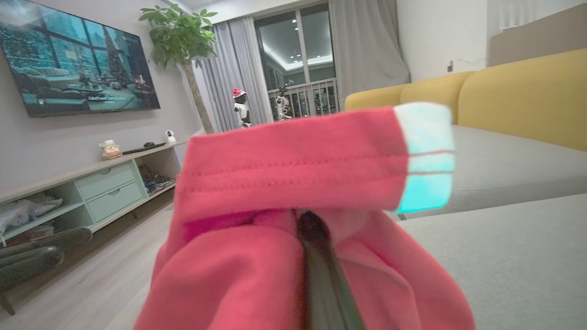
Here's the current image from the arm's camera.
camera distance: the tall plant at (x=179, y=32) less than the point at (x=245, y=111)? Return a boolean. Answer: True
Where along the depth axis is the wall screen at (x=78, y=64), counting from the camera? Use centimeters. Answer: Approx. 167.0 centimeters.
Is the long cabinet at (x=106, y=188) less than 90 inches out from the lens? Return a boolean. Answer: True
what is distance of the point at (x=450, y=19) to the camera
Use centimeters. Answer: Approx. 207.4 centimeters.
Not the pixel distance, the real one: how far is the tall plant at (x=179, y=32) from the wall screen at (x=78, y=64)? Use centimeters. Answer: Approx. 122.7 centimeters.
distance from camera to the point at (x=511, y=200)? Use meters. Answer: Approx. 0.609 meters.
